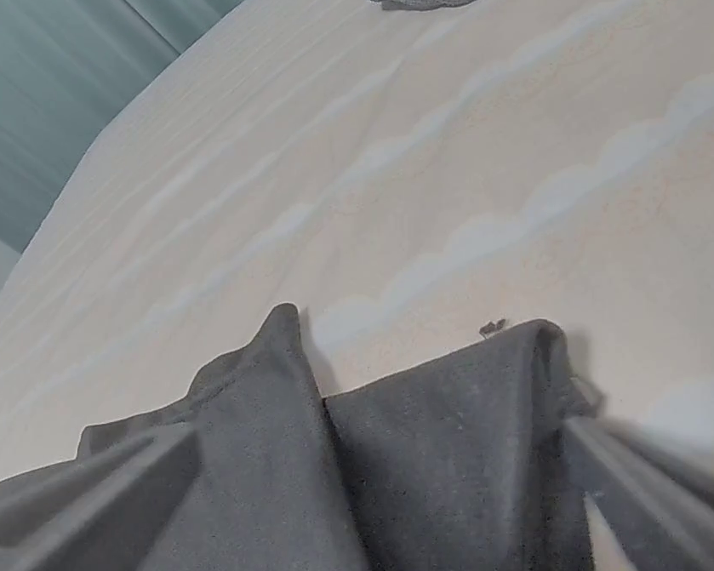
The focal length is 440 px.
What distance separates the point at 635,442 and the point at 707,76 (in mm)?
117

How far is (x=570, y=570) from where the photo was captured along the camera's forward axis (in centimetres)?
7.9

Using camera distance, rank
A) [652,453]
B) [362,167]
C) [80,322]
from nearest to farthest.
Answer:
[652,453], [362,167], [80,322]

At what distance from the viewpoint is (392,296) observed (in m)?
0.150

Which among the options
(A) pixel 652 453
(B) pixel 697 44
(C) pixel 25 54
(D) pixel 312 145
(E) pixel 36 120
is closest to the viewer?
(A) pixel 652 453

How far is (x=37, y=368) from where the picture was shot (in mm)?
363

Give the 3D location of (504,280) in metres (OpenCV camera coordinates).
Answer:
(0.043, -0.001, 0.127)

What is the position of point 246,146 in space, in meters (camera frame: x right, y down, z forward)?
(-0.083, -0.101, 0.312)

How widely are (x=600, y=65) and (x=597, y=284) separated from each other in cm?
9.4

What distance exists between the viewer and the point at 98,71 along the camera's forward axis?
1.408m

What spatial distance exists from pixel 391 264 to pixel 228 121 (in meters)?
0.291

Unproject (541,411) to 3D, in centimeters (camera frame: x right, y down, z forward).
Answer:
(4.0, 2.9, 9.3)

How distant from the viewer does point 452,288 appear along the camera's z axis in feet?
0.450

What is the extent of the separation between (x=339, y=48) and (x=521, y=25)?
6.63 inches

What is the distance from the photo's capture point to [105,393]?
0.808ft

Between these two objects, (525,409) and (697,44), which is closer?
(525,409)

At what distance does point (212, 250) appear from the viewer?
0.252 m

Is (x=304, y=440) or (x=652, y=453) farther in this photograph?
(x=304, y=440)

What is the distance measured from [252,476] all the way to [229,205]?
0.184m

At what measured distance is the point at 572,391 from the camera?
0.312ft

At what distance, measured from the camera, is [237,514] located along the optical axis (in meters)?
0.127

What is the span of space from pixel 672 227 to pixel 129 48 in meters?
1.763

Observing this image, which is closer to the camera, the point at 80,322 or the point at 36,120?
the point at 80,322
